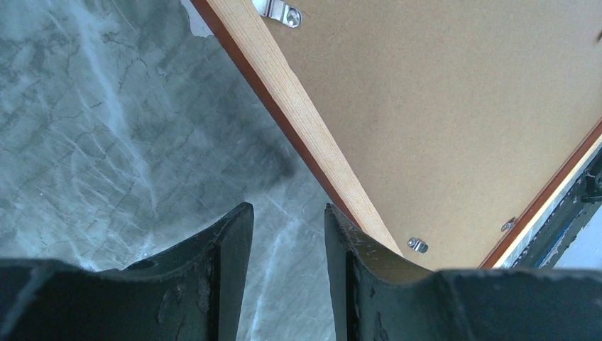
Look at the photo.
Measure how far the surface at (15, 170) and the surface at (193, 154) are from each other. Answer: 0.061 m
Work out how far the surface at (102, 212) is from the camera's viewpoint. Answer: 0.126 m
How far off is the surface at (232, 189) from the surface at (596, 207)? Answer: 0.576 m
